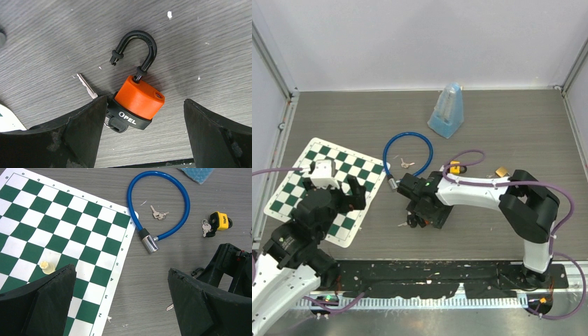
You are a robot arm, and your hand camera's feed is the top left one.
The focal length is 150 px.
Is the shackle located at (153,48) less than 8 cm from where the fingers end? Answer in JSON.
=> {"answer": true}
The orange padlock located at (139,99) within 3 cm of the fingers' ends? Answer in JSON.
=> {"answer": true}
